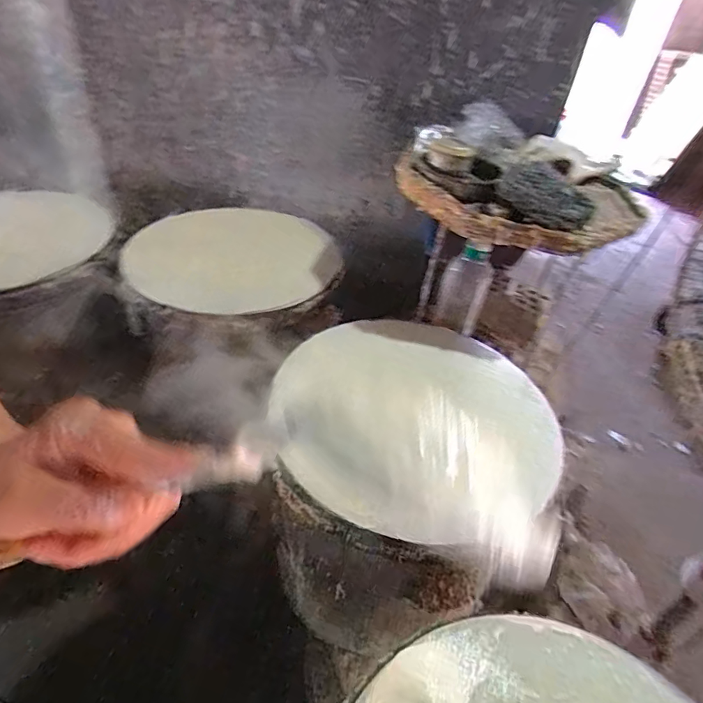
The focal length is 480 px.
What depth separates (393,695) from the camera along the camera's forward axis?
0.39 metres

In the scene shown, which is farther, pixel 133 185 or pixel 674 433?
pixel 674 433

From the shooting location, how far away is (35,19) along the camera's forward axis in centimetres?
91.2

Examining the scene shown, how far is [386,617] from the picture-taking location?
26.43 inches

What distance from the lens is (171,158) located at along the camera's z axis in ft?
3.86

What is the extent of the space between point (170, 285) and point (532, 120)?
782mm

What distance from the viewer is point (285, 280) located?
2.799ft

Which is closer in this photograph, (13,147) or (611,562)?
(13,147)

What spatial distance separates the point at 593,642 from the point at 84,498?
46.2 centimetres

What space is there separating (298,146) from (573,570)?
138.4 centimetres

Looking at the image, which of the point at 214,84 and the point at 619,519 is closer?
the point at 214,84

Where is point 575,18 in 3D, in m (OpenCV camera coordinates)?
(0.387, -0.577, 0.832)

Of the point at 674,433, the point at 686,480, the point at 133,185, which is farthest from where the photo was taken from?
the point at 674,433

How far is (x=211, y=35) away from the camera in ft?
3.27

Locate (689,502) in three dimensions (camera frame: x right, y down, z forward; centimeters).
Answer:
(132.9, 59.3, 191.0)

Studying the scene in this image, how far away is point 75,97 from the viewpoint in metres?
1.11

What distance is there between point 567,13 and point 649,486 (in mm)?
1864

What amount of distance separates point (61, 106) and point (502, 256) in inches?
41.65

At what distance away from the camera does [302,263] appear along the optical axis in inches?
35.24

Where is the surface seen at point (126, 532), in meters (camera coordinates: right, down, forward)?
(-0.115, 0.092, 0.244)

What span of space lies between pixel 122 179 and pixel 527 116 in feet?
3.16

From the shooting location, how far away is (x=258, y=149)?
44.25 inches

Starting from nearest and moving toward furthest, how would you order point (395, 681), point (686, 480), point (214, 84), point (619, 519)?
point (395, 681) < point (214, 84) < point (619, 519) < point (686, 480)
